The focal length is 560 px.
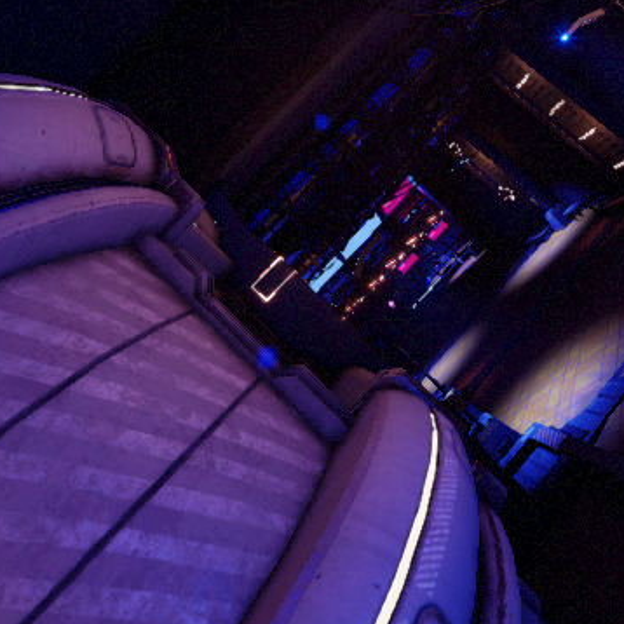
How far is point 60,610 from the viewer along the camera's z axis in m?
3.67

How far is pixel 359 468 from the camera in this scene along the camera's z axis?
4491mm

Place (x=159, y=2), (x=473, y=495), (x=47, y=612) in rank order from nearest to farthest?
(x=47, y=612) → (x=473, y=495) → (x=159, y=2)

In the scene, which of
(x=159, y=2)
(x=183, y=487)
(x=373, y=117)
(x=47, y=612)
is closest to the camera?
(x=47, y=612)

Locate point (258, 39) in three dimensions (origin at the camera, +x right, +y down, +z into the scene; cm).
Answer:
(-117, -603, 1142)

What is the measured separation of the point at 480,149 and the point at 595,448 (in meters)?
21.6

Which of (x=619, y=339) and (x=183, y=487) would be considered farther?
(x=619, y=339)

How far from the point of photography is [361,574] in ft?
12.0

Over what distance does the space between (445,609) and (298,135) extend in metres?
12.0

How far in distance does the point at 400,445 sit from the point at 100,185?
3.57 m

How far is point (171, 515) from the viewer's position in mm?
4155

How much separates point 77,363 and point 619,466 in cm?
823

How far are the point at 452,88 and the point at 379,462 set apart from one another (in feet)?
48.7

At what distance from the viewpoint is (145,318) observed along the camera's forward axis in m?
5.17

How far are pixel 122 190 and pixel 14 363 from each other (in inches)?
72.8

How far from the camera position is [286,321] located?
449 inches

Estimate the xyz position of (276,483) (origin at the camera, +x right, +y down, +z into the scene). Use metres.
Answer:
(-0.30, 1.35, 4.87)

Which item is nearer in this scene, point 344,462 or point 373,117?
point 344,462

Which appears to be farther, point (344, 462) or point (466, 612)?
point (344, 462)

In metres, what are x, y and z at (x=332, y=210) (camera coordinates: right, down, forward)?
(0.58, -3.14, 16.35)

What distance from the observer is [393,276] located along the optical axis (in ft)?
203

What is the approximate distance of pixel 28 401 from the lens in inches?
159

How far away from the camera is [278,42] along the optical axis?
1139 centimetres
